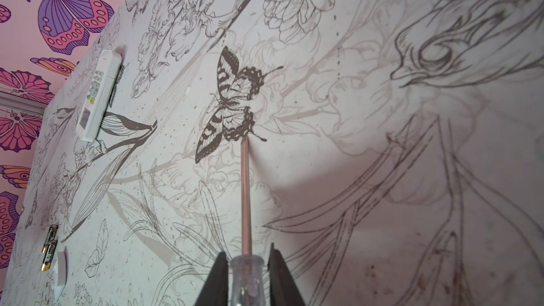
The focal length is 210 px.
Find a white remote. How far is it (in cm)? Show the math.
Location: (110, 60)
Edges: (83, 140), (113, 51)
Apparent size = √((113 − 83)² + (140 − 51)²) = 94 px
Physical size ≈ 12.8 cm
Distance = focal length × physical size / apparent size = 210 × 12.8 / 94 = 28.6 cm
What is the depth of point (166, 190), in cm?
18.5
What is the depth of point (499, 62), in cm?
7.7
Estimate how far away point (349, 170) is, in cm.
10.0
